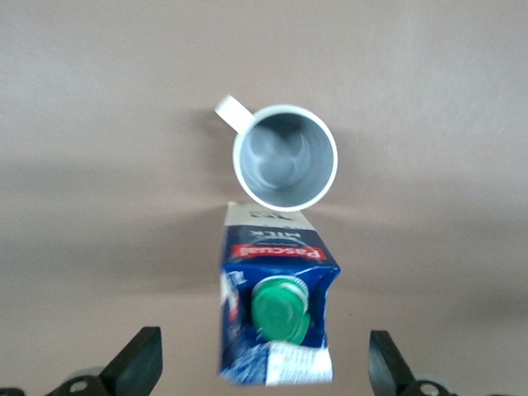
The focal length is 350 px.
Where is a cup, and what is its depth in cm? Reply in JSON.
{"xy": [284, 148], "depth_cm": 36.5}
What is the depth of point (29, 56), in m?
0.323
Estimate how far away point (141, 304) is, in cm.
38.8
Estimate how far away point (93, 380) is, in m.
0.108
